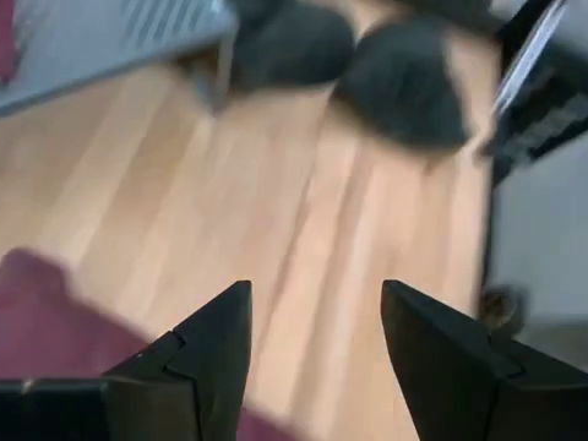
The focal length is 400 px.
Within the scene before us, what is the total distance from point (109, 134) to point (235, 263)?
0.653 ft

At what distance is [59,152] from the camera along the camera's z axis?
40.4 centimetres

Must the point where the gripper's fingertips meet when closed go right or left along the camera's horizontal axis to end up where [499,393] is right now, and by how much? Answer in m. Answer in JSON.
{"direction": "right", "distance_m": 0.024}

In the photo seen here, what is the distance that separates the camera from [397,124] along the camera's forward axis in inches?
20.46

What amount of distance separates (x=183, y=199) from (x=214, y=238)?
5.5cm

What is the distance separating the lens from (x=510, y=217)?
536 millimetres

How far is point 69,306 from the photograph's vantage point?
315mm

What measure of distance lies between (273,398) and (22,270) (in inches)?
9.79

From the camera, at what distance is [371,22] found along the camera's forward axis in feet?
1.983

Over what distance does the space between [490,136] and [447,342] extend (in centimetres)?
58.1

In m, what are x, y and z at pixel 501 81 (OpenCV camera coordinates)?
(0.322, -0.216, 0.627)

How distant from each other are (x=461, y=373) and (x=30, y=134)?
1.536 feet

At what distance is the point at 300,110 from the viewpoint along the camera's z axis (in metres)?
0.504

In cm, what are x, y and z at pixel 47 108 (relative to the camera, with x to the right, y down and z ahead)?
(-26.8, -12.2, 41.8)

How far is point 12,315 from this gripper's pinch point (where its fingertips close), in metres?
0.285

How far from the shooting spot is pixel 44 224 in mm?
376

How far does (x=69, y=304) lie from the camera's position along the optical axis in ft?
1.043

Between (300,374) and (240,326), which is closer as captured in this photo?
(240,326)

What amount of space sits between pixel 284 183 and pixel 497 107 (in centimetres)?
36.8

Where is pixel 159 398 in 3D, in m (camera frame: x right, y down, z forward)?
(-0.016, 0.021, 0.046)

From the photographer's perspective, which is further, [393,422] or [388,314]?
[393,422]

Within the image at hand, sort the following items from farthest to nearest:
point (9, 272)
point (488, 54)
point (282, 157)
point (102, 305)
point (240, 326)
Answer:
point (488, 54) > point (282, 157) > point (102, 305) > point (9, 272) > point (240, 326)

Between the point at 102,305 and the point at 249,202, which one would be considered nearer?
the point at 102,305

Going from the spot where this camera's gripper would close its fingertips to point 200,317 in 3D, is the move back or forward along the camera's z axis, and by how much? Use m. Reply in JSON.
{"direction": "back", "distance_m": 0.029}

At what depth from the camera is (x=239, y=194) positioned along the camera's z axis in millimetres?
442

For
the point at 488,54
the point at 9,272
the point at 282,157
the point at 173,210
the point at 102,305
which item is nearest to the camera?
the point at 9,272

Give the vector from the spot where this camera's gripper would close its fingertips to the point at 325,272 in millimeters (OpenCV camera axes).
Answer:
(28, 37, 327)
